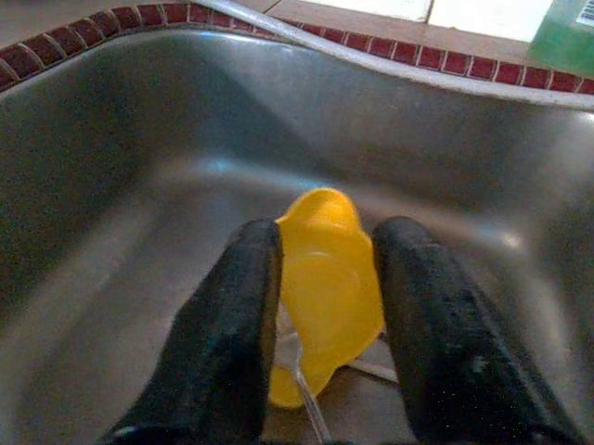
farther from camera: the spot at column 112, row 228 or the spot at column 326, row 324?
spot at column 112, row 228
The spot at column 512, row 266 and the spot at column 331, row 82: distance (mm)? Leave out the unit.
220
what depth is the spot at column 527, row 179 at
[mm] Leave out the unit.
292
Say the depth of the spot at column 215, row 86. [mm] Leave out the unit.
314
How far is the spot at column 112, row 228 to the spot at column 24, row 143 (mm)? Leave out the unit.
98
